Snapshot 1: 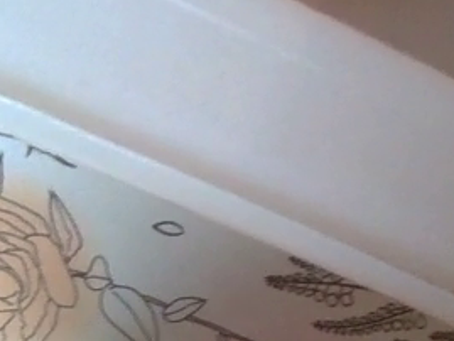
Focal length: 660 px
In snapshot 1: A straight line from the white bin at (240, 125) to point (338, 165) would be 0.4 inches long.
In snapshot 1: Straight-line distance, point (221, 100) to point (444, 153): 0.8 inches.
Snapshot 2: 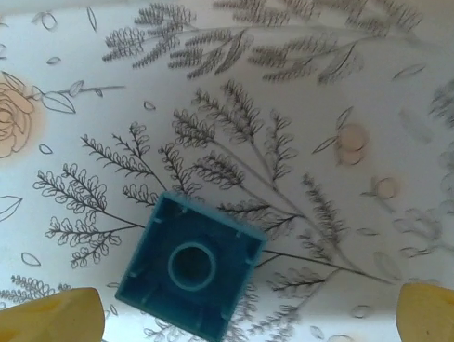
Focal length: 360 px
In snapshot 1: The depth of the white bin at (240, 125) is 2.4 inches.
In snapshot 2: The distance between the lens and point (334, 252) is 4.7 inches.
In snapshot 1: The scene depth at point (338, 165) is 2.4 inches.
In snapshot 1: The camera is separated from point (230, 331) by 3.9 inches.
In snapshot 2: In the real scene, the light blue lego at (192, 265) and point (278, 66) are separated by 2.8 inches, point to point.
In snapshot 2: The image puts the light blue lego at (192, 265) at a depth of 4.3 inches.
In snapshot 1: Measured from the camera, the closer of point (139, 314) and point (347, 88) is point (347, 88).
